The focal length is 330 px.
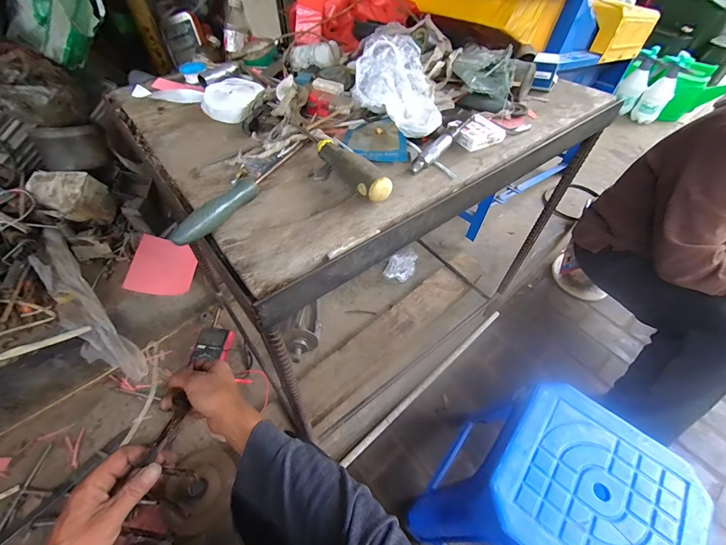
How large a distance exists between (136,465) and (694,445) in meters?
1.414

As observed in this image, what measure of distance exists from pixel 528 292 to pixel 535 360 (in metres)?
0.314

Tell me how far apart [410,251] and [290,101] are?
2.416 ft

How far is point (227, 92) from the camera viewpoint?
48.0cm

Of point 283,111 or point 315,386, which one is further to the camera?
point 315,386

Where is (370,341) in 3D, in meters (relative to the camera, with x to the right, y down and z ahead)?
(0.021, 0.181, 0.850)

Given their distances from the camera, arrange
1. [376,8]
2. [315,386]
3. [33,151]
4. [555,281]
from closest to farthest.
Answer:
[376,8] → [315,386] → [33,151] → [555,281]

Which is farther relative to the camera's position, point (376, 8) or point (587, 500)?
point (376, 8)

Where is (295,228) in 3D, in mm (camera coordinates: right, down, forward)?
(-64, -42, 309)

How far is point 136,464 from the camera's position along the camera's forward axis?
1.354 feet

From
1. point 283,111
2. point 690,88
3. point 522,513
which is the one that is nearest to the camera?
point 283,111

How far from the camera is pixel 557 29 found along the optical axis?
0.732 metres

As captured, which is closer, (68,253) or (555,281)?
(68,253)

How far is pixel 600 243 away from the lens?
970 mm

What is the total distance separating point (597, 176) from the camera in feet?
5.183

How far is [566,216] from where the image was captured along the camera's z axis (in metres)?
1.294

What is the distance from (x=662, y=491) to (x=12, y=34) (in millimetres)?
1897

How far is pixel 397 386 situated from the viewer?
2.832ft

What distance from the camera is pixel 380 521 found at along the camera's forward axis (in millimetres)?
325

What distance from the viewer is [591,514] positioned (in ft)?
1.536

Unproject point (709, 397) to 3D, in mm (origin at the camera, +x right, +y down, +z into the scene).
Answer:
(759, 274, 714)

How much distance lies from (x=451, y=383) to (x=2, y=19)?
1752 mm

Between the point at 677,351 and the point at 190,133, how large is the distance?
41.67 inches
